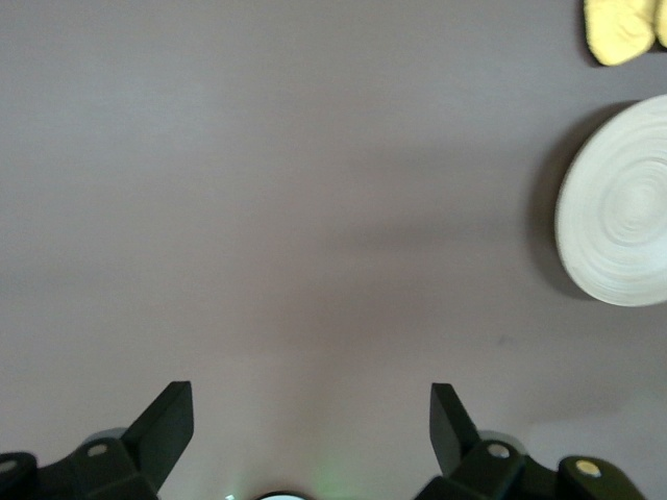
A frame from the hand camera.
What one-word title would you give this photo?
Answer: Gripper
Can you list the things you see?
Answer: Round white disc, yellow object, black gripper fingers, grey surface
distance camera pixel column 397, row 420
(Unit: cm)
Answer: About 66.7 centimeters from the camera.
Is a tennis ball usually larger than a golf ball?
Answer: Yes, a tennis ball is larger than a golf ball.
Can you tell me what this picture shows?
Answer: It shows a mostly bare grey surface with a round white ridged object and part of a yellow object at the right, and two black gripper fingers at the bottom.
